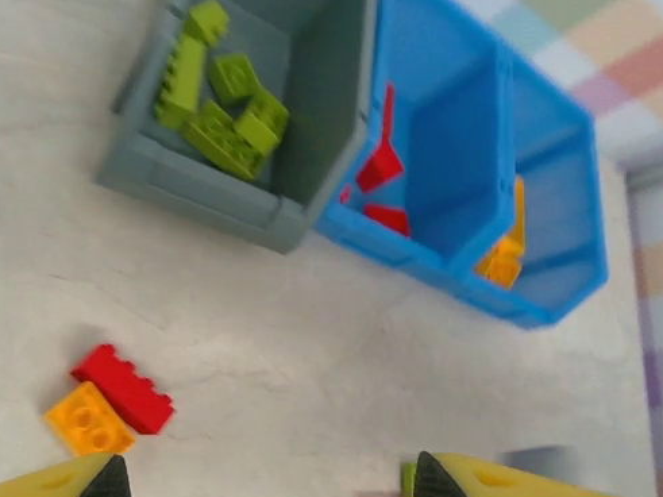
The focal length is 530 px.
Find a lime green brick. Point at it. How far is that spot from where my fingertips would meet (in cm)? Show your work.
Where the fingertips would meet: at (272, 481), depth ≈ 9.3 cm
Lime green brick: at (184, 73), depth ≈ 39.5 cm
Ahead = object depth - fingertip depth = 39.5 - 9.3 = 30.2 cm
Right of the fingertips ≈ -6.3 cm
Down from the fingertips ≈ -19.0 cm
Distance = √(ahead² + right² + down²) = √(30.2² + (-6.3)² + (-19.0)²) = 36.2 cm
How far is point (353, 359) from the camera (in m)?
0.457
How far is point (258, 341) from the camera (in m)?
0.412
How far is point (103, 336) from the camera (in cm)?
35.0
